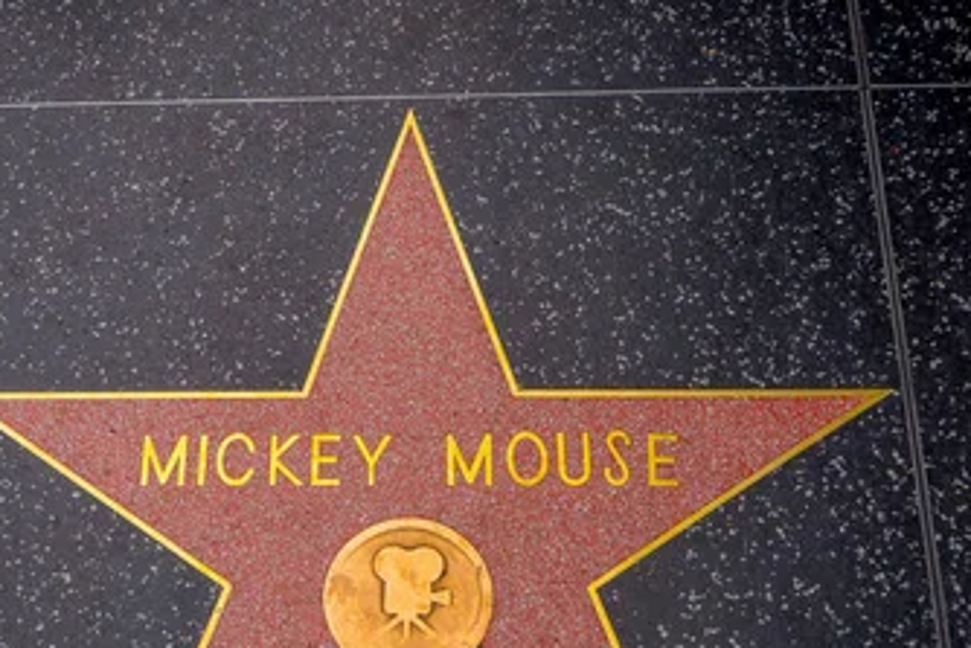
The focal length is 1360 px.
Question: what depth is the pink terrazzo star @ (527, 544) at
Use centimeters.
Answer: Somewhere near 126.6 cm.

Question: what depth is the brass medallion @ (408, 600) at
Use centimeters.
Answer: Somewhere near 126.1 cm.

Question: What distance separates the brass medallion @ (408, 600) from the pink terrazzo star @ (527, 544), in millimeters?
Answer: I get 122 mm.

